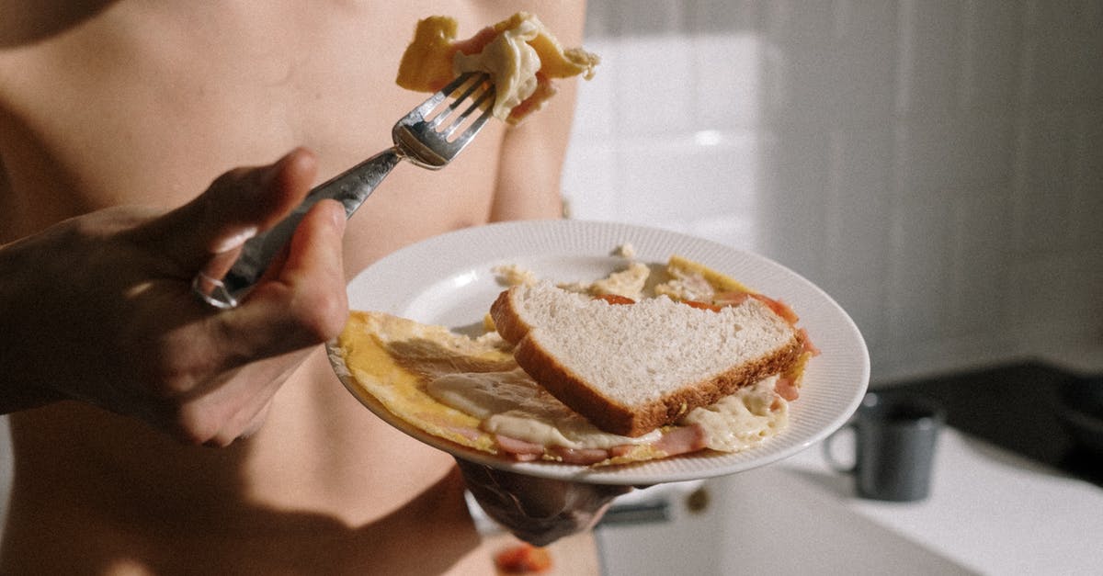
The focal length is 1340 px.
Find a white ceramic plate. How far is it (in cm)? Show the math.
Pixel: (586, 256)
Edge pixels: (362, 274), (865, 379)
Span in pixels = sqrt((865 - 362)^2 + (379 - 274)^2) = 514 px
Physical span ≈ 27.3 cm
Depth = focal length * physical span / span in pixels = 1340 * 27.3 / 514 = 71.2 cm
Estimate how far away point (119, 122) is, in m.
0.69
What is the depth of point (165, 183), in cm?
69.6
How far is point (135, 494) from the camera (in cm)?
72.2
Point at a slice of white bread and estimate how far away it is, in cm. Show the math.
Pixel: (641, 353)
Edge pixels: (497, 331), (795, 360)
Span in pixels = sqrt((795 - 497)^2 + (360 - 331)^2) = 299 px
Physical span ≈ 14.5 cm
Depth = focal length * physical span / span in pixels = 1340 * 14.5 / 299 = 65.0 cm
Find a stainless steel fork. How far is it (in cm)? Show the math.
Pixel: (366, 175)
Edge pixels: (200, 297), (492, 85)
Span in pixels = sqrt((492 - 200)^2 + (297 - 85)^2) = 361 px
Physical span ≈ 15.1 cm
Depth = focal length * physical span / span in pixels = 1340 * 15.1 / 361 = 56.0 cm
